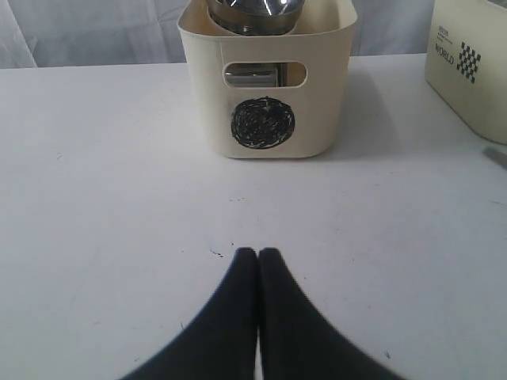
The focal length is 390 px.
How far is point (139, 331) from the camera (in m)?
0.273
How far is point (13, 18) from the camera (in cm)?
71.6
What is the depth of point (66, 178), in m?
0.428
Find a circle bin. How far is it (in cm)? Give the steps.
Location: (277, 118)
Edge pixels: (191, 79), (345, 79)
Apparent span = 345 - 191 = 154 px
True span: about 15.7 cm
Distance = focal length * true span / apparent span = 390 * 15.7 / 154 = 39.8 cm
